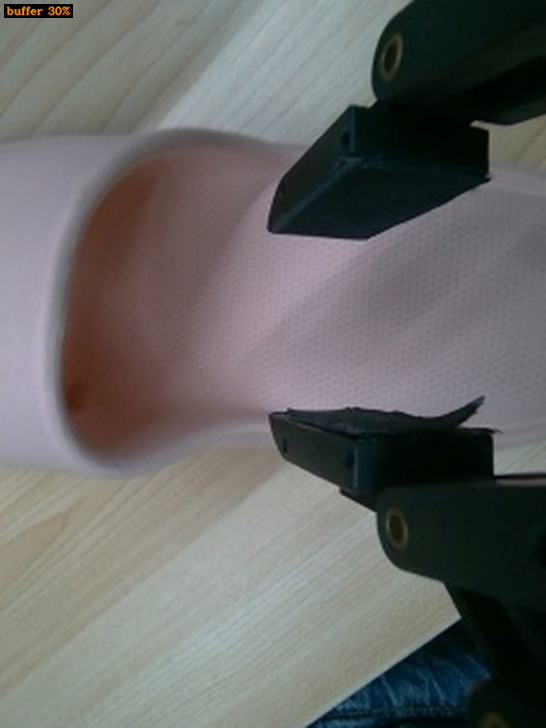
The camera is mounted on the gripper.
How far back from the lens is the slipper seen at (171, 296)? That's 15.8 cm.
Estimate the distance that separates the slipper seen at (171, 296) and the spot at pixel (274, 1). They're about 10.5 cm apart.
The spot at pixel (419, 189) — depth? Depth: 7.9 cm.
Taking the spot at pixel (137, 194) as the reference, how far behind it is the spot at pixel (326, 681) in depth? Looks like 3.6 cm.
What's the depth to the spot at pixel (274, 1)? About 16.4 cm from the camera.
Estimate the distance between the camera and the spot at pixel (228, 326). Roughly 15.3 cm from the viewpoint.
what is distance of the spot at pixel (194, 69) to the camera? Estimated at 16.9 cm.
